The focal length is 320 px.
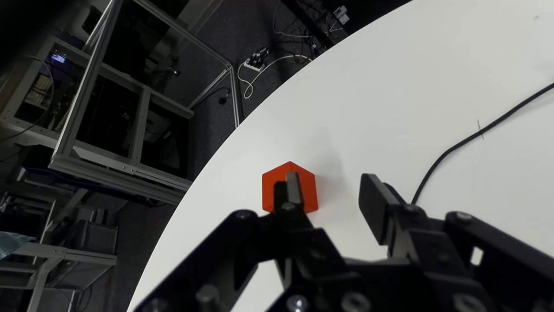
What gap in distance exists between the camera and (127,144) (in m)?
2.827

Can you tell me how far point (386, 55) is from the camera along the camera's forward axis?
16.43 inches

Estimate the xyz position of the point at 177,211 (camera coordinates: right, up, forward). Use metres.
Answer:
(-0.228, -0.123, 0.716)

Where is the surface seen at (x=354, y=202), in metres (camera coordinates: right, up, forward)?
(0.089, -0.052, 0.365)

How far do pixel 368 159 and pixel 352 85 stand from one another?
124 mm

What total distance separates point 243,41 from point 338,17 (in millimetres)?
2062

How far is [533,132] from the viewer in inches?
10.40

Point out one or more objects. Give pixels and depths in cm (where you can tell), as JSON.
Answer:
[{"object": "black cable", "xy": [461, 144]}, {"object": "lone red block", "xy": [310, 190], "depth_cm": 40.6}]

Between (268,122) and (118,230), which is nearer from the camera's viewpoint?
(268,122)

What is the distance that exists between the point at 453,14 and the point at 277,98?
0.978 ft

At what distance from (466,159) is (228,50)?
123.08 inches

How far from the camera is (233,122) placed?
8.577ft

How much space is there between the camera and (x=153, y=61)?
4530mm

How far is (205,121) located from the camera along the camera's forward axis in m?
3.034

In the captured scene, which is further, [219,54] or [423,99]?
[219,54]

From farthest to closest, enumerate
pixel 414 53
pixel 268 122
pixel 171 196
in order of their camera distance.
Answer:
pixel 171 196, pixel 268 122, pixel 414 53

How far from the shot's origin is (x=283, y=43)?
7.881 feet

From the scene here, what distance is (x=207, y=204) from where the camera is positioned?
62.0 centimetres
